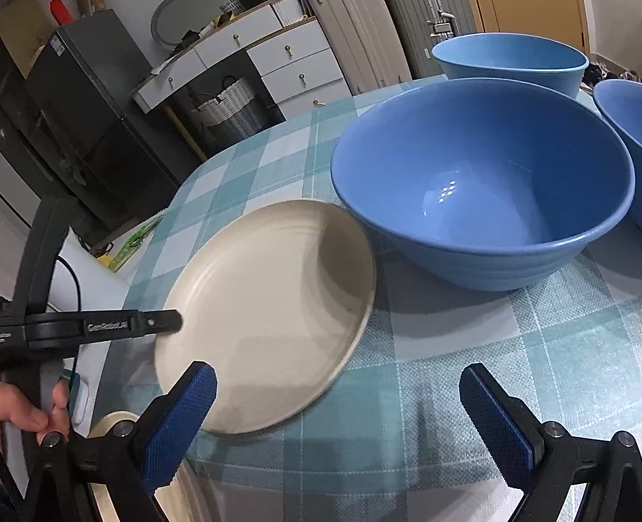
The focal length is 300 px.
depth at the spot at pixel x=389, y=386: 16 cm
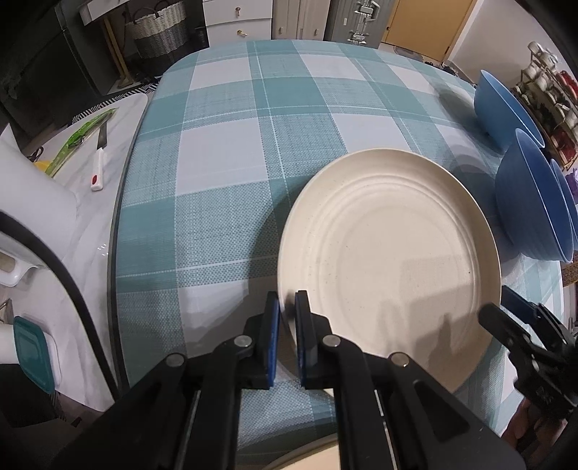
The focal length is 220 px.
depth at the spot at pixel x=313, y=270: 14 cm
